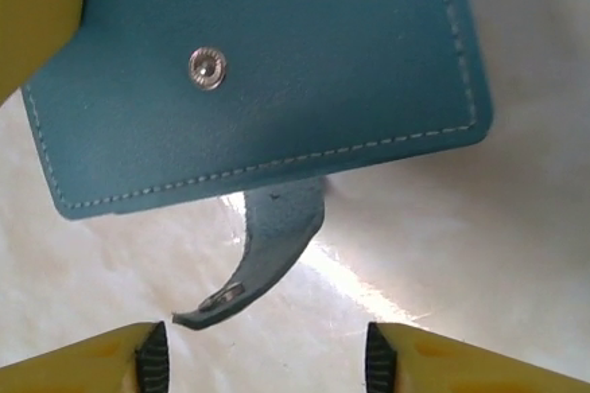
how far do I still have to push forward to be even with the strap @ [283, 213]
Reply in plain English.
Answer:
I'd say 50 mm.
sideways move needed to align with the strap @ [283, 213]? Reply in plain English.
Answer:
Maybe 5 mm right.
